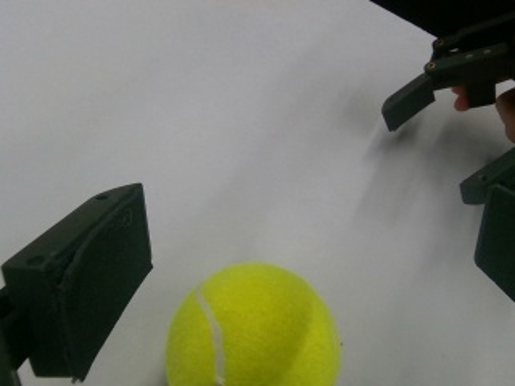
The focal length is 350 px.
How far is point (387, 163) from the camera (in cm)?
26.5
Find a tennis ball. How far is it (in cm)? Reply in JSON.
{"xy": [253, 328], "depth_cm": 11.2}
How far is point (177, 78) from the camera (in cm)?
25.1
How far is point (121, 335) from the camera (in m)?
0.16
